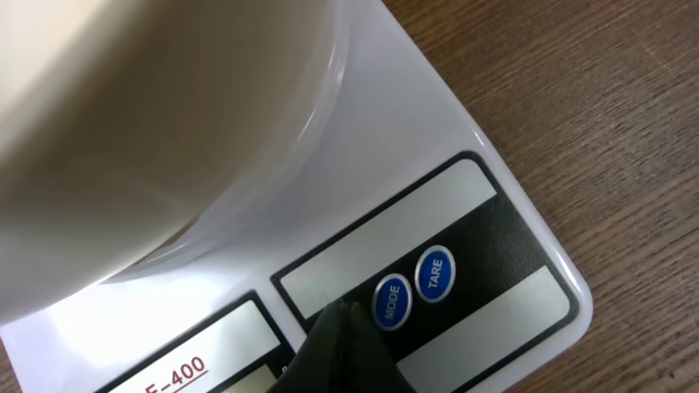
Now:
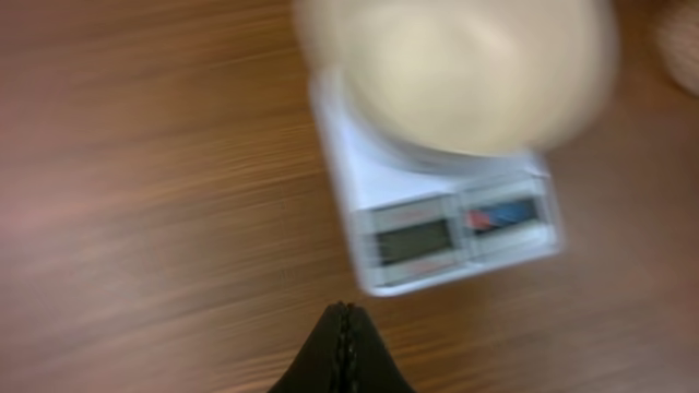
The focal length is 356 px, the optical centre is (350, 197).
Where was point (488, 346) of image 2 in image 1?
out of view
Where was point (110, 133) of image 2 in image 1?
out of view
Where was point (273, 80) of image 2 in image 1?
out of view
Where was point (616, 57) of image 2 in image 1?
out of view
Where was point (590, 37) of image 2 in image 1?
out of view
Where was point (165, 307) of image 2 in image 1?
out of view
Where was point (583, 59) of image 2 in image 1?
out of view
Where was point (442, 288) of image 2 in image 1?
out of view
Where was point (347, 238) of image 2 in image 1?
out of view
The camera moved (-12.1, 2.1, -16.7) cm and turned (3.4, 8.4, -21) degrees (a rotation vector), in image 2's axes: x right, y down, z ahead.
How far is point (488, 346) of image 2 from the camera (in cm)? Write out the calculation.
Match in image 1: out of view, so can't triangulate
Estimated depth ≈ 26.1 cm
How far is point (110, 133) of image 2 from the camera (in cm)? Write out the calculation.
Match in image 1: out of view, so can't triangulate
Estimated depth ≈ 26.1 cm
